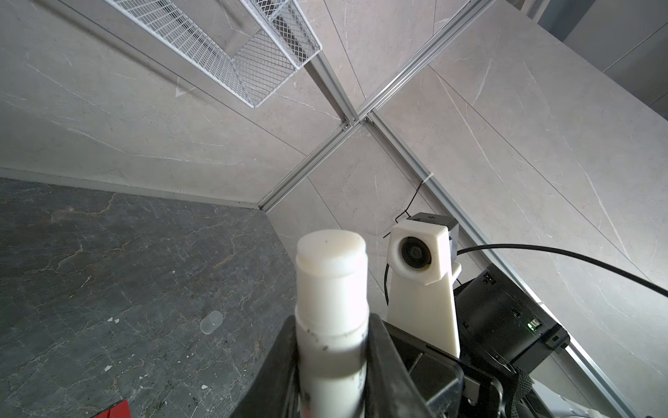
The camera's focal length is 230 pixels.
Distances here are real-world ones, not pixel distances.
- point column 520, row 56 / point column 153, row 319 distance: 98 cm
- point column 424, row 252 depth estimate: 15 cm
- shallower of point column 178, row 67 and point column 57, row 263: point column 57, row 263
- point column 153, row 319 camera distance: 34 cm
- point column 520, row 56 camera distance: 64 cm
